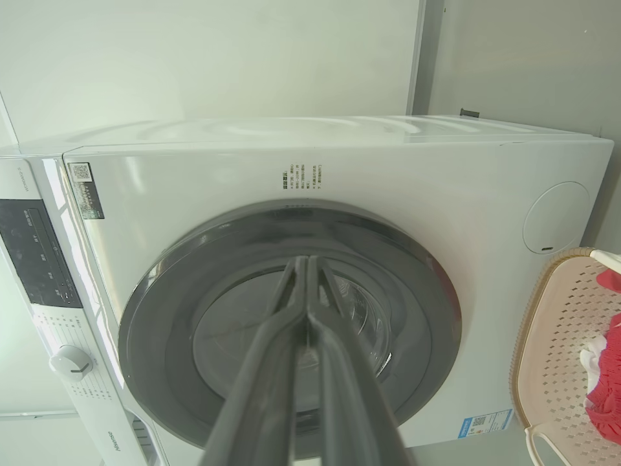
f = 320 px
Seen from the camera, the spot at pixel column 87, row 344 lies at a depth of 53 centimeters.
The distance from the camera to the spot at pixel column 118, row 45 is 91 centimeters.
In this image, the depth of the laundry basket at column 555, row 324 is roughly 42 centimeters.
From the laundry basket at column 555, row 324 to the spot at pixel column 386, row 85 it is 85 centimeters.
In camera coordinates, the spot at pixel column 486, row 184 has a depth of 42 centimeters.
For the spot at pixel column 310, row 72 versus the spot at pixel column 577, row 285, closer to the camera is the spot at pixel column 577, row 285.
